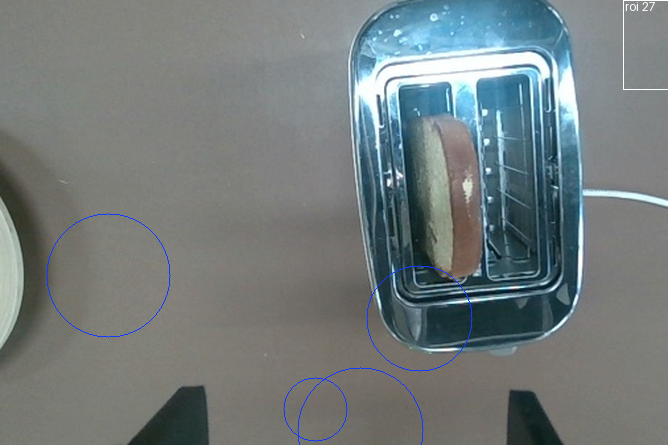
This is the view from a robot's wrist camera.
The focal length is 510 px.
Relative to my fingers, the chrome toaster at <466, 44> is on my right.
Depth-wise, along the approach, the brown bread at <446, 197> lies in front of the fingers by fifteen centimetres.
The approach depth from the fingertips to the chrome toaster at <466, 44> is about nineteen centimetres.
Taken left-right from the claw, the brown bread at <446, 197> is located four centimetres right.
